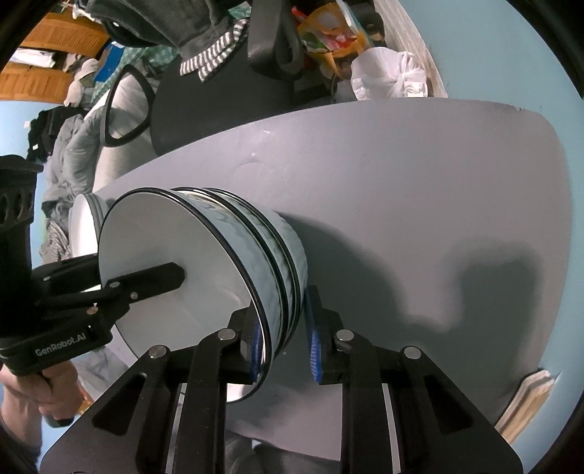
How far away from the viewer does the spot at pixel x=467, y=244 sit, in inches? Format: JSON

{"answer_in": 4.5}

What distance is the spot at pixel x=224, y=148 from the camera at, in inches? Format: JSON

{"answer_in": 7.2}

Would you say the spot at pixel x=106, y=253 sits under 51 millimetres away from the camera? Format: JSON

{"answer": false}

